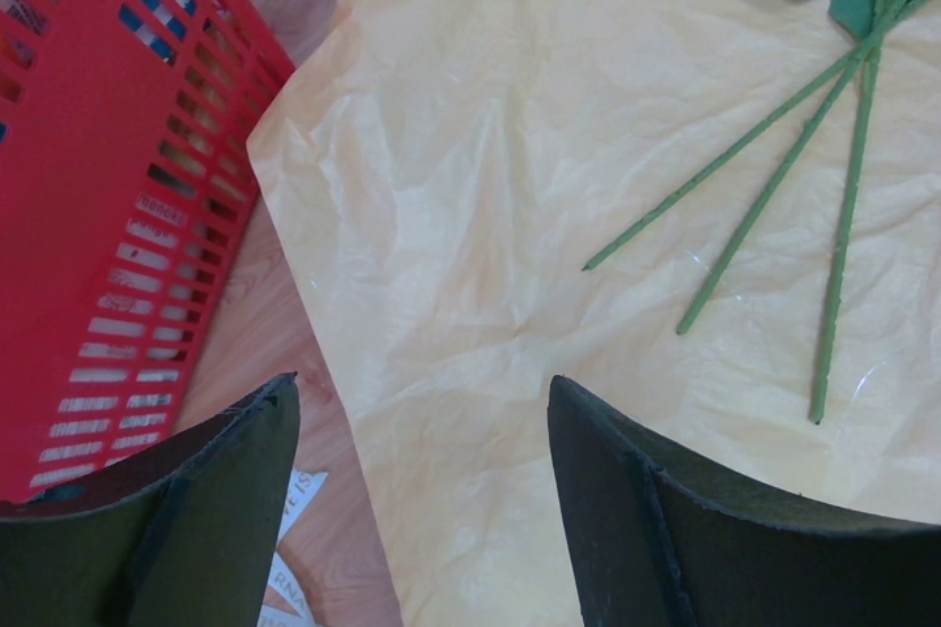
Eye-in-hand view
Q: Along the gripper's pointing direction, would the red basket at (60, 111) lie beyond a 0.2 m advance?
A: no
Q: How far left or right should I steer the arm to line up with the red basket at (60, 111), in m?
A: left by 0.167 m
